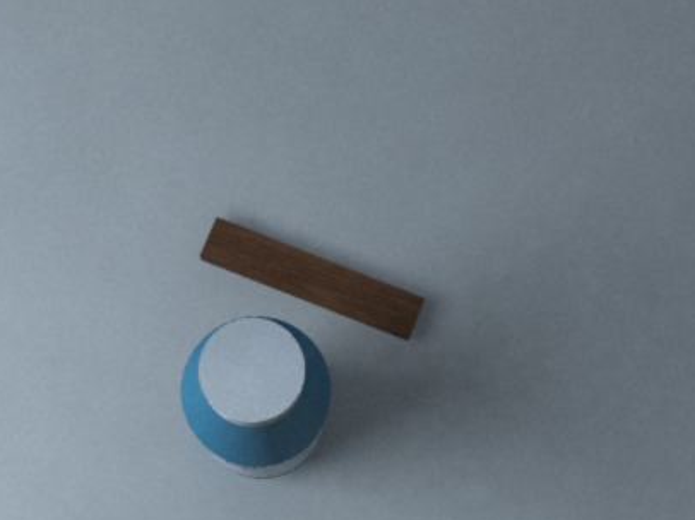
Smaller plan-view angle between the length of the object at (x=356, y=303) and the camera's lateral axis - 21°
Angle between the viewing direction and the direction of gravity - 16°
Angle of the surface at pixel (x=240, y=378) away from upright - 90°
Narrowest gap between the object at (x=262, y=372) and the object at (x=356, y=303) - 30 millimetres
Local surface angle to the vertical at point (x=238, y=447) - 22°
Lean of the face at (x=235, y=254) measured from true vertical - 90°
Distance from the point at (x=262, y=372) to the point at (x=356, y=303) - 144 millimetres
